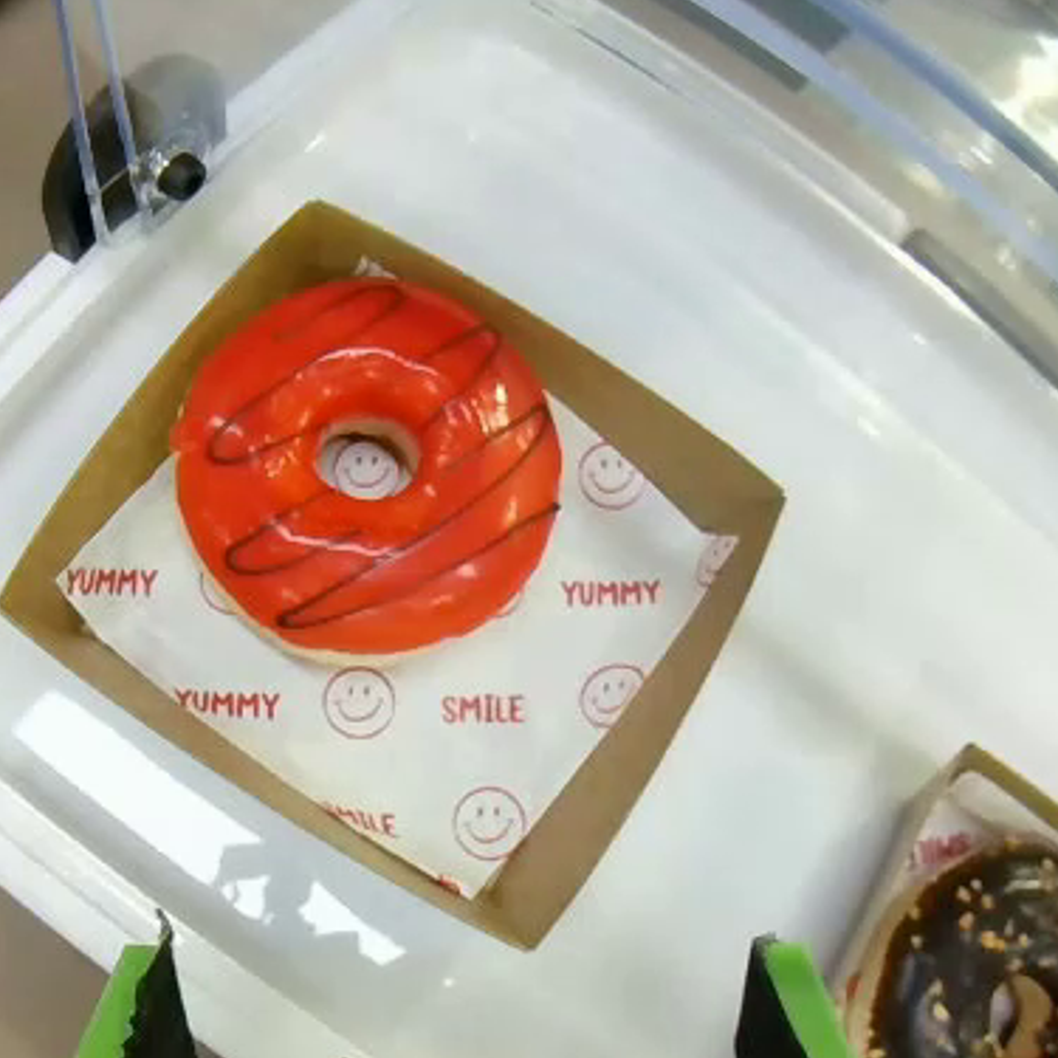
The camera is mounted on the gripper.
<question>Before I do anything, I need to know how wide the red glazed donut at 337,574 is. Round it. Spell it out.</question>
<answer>Nine centimetres</answer>
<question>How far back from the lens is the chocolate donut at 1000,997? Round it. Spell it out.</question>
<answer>Twenty-three centimetres</answer>
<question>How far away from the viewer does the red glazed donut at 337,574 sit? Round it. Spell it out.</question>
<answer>Twenty-two centimetres</answer>
